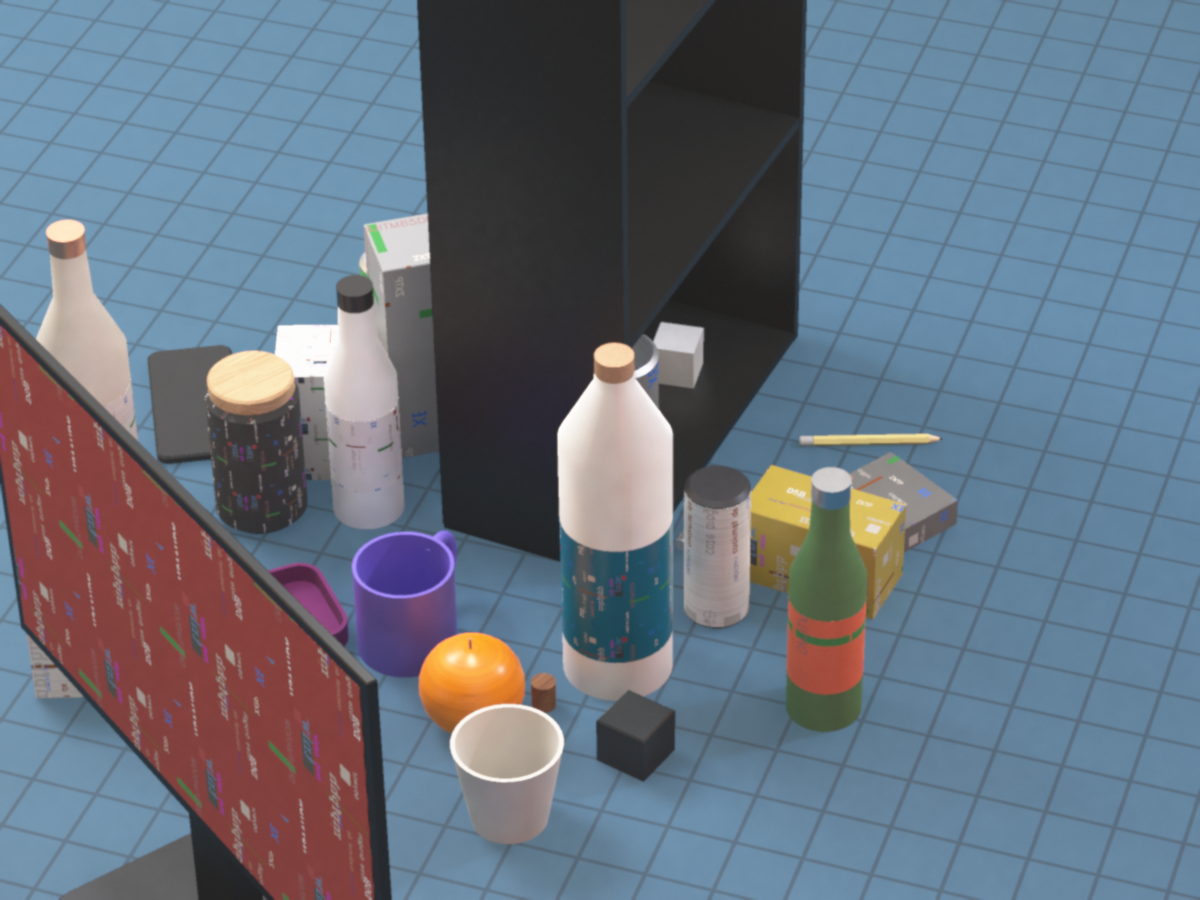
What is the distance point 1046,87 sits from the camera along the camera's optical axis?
11.948 feet

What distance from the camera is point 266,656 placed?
2418mm

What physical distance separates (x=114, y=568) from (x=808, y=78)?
4.182 feet

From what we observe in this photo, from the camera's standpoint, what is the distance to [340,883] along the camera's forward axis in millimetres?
2462

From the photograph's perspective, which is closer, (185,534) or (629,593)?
(185,534)

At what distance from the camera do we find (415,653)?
296.4 centimetres

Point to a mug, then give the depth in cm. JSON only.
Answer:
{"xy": [404, 599], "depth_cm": 292.8}

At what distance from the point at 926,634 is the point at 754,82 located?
19.99 inches

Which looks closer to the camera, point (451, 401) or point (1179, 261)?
point (451, 401)

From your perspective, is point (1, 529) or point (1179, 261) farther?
point (1179, 261)

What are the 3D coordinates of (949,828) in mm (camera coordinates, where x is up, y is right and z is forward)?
(-289, 267, 2838)

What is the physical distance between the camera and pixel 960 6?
12.337ft

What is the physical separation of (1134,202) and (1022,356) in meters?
0.268

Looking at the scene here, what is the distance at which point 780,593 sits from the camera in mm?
3054

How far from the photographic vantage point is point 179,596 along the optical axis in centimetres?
251.0

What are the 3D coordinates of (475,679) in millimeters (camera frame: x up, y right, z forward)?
(-177, -96, 2874)

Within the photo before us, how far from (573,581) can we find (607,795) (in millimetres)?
169

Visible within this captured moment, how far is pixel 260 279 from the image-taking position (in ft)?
11.176

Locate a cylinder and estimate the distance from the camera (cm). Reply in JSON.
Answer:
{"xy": [543, 692], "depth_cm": 293.1}
